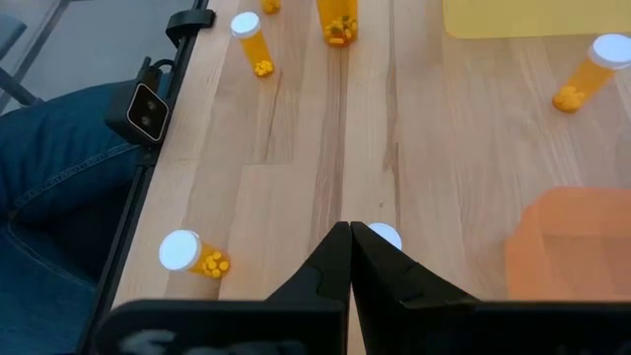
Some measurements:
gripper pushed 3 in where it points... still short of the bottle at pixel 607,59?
Yes.
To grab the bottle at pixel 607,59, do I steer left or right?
Right, judging by the image.
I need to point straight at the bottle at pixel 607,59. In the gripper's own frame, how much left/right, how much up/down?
You'd move 7.6 in right and 2.2 in up.
